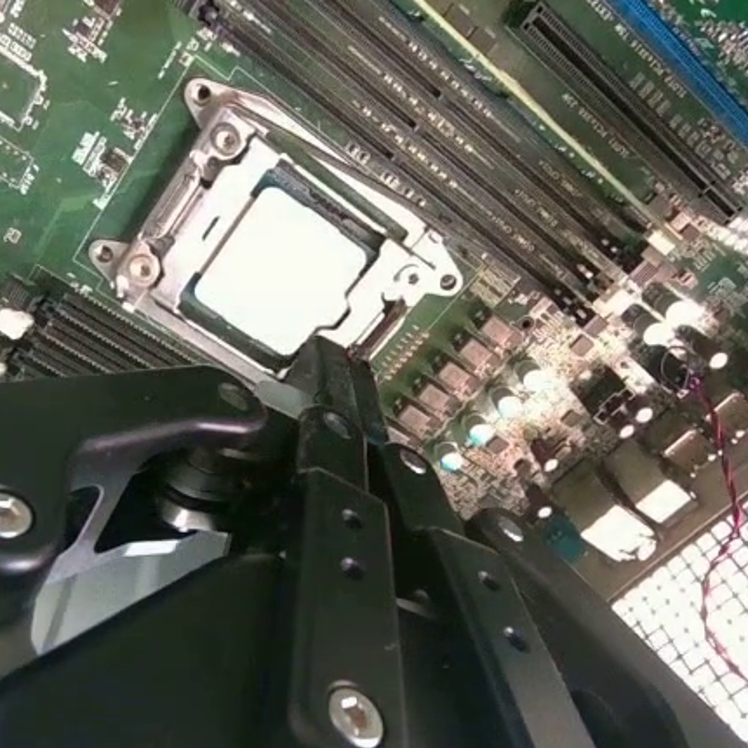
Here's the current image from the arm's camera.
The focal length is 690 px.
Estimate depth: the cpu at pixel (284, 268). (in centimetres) About 21.4 centimetres.
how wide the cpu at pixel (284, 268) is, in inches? I'd put it at 1.7 inches.
